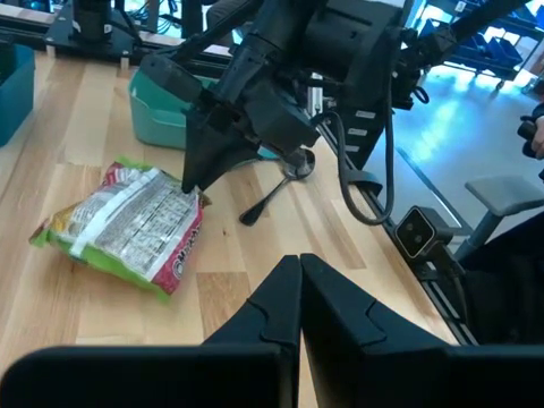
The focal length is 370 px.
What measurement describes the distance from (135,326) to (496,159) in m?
3.281

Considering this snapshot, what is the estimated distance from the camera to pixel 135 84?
0.450 meters

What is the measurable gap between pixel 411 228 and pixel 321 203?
4.28 inches

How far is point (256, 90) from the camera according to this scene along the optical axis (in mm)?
319

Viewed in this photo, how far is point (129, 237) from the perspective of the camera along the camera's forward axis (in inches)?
11.10

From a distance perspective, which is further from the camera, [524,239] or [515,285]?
[524,239]

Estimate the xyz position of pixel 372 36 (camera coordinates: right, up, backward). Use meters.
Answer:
(0.076, 0.127, -0.279)

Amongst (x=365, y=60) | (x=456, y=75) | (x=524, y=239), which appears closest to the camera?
(x=365, y=60)

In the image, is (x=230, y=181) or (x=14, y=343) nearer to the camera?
(x=14, y=343)

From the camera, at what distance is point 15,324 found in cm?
24.5

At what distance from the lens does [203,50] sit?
0.632 meters

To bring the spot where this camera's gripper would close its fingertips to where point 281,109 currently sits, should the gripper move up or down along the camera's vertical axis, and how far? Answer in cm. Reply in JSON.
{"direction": "up", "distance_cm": 9.7}

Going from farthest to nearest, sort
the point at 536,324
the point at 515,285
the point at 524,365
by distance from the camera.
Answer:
the point at 515,285, the point at 536,324, the point at 524,365

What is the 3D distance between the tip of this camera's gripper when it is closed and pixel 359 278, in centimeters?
27.7

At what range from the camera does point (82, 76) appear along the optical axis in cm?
53.8

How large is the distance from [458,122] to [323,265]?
375.0cm

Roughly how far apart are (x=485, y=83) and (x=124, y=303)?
5.511 m

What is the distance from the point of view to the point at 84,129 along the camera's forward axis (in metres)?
0.438

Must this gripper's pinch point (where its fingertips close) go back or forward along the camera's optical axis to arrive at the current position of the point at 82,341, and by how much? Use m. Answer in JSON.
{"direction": "forward", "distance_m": 0.139}

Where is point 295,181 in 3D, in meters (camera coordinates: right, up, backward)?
(0.030, 0.028, -0.473)

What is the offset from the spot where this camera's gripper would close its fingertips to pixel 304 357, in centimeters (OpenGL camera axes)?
(1.6, -9.9, -17.4)

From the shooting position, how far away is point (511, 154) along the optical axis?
3.086 meters

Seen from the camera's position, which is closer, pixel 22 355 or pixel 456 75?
pixel 22 355

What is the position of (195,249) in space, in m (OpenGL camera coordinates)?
(-0.071, -0.042, -0.339)

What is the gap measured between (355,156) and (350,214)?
0.426m

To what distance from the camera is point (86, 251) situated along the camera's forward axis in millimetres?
271

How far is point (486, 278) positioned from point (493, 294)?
38 millimetres
